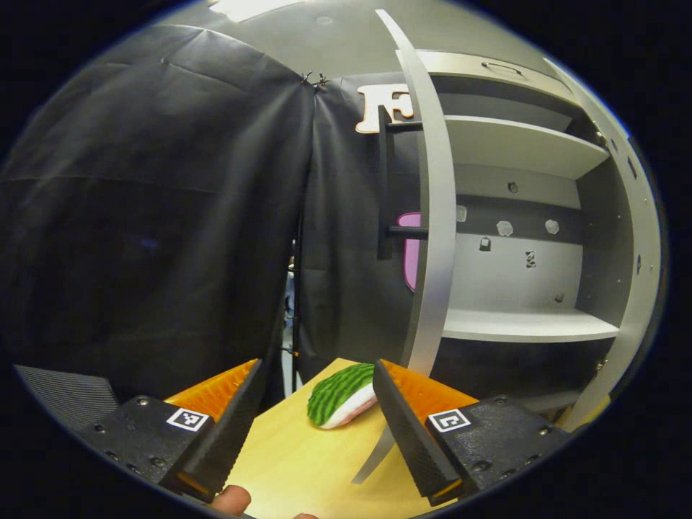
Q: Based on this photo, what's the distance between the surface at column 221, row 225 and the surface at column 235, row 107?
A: 39.6 cm
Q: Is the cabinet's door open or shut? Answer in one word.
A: Open
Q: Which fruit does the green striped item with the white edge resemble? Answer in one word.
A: Watermelon
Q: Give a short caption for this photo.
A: Gripper facing an open cabinet
